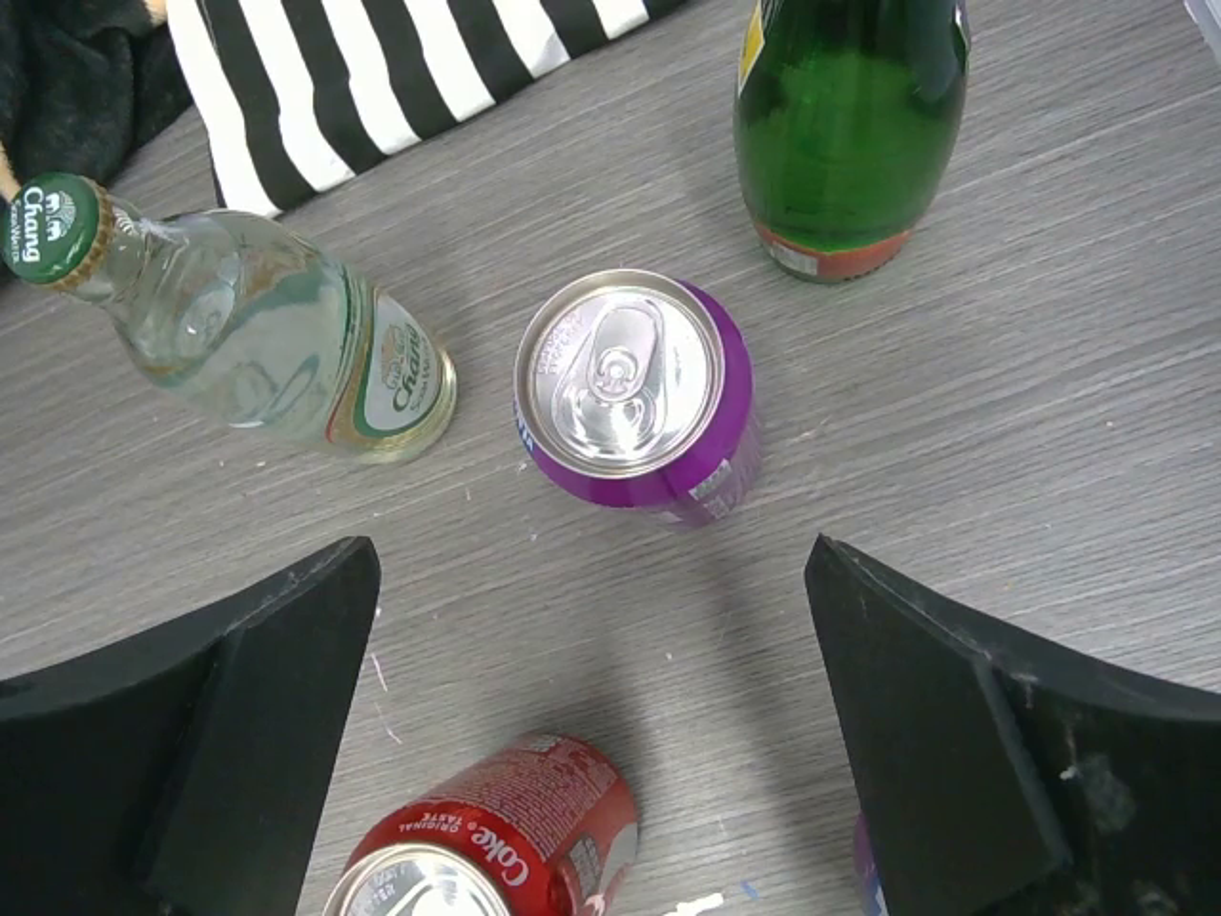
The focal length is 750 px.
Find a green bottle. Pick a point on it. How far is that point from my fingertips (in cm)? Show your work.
Where the fingertips would meet: at (589, 556), depth ≈ 14.9 cm
Green bottle: at (849, 84), depth ≈ 18.7 cm
Forward = object depth - fingertip depth = 18.7 - 14.9 = 3.8 cm
Right of the fingertips ≈ 6.5 cm
Down from the fingertips ≈ -11.4 cm
Total distance = √(forward² + right² + down²) = √(3.8² + 6.5² + (-11.4)²) = 13.7 cm
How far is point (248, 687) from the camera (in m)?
0.099
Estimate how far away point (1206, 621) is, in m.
0.245
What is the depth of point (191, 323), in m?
0.197
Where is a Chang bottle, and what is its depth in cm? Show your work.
Position in the image: (239, 319)
Edges: (184, 398), (277, 226)
Span in pixels = √((277 - 184)² + (398 - 226)²) = 196 px
True span ≈ 5.7 cm
Depth = focal length × true span / span in pixels = 750 × 5.7 / 196 = 21.8 cm
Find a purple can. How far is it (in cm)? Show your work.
Position in the image: (634, 380)
Edges: (518, 362), (753, 419)
Span in pixels = √((753 - 518)² + (419 - 362)²) = 242 px
True span ≈ 6.3 cm
Depth = focal length × true span / span in pixels = 750 × 6.3 / 242 = 19.5 cm
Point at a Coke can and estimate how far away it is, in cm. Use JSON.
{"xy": [527, 834], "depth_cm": 19.1}
